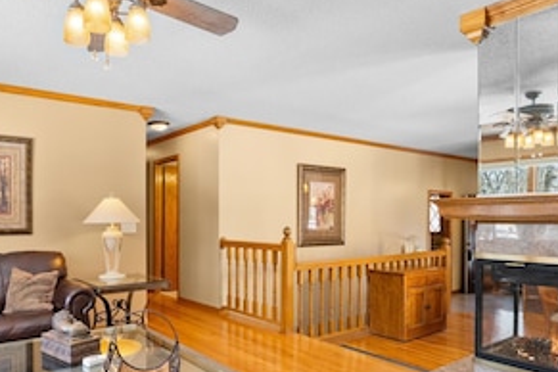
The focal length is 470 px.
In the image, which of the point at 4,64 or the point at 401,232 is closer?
the point at 4,64

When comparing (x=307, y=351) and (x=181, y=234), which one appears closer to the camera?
(x=307, y=351)

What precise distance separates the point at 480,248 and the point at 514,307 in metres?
0.40

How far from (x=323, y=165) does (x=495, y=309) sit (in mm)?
3886

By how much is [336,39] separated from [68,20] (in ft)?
6.47

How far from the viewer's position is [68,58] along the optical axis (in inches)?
137

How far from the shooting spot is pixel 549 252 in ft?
9.19

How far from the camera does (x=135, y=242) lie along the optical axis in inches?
194

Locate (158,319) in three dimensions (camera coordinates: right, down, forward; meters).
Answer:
(-1.43, 1.55, 5.13)

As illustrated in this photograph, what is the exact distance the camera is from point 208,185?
569 centimetres

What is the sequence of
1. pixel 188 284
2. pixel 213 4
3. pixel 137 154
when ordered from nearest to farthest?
1. pixel 213 4
2. pixel 137 154
3. pixel 188 284

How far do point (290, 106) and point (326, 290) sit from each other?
2.40 m

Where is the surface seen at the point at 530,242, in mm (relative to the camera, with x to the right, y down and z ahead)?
(1395, 345, 2878)

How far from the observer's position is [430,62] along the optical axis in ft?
12.9

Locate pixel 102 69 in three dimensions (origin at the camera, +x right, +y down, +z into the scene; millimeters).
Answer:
(-1481, -939, 3768)

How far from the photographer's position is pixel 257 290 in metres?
5.36

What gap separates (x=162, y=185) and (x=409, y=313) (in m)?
3.78

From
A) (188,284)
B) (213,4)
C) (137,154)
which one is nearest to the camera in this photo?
(213,4)

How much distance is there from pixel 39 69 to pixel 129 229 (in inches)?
59.9

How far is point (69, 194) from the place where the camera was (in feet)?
14.6

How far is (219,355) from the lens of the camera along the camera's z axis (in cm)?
385

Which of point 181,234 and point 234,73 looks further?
point 181,234

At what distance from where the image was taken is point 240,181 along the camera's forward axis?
5725 millimetres
